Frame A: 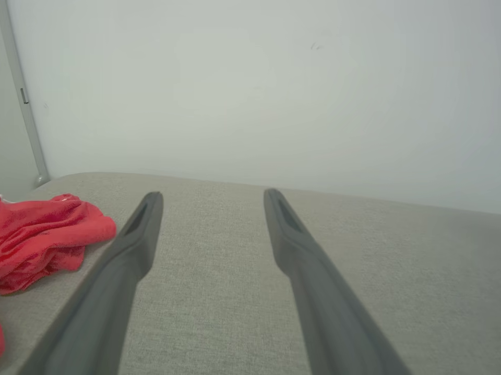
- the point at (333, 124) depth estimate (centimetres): 59.9
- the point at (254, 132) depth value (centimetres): 60.6
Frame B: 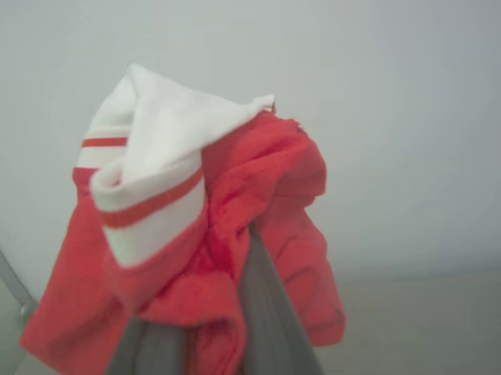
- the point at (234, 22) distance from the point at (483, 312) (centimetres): 57.5
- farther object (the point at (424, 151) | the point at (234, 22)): point at (424, 151)
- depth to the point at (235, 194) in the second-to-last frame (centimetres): 43.8
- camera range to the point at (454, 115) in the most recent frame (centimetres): 45.7
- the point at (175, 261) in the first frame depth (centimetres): 27.9
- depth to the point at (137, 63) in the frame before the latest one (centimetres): 53.0
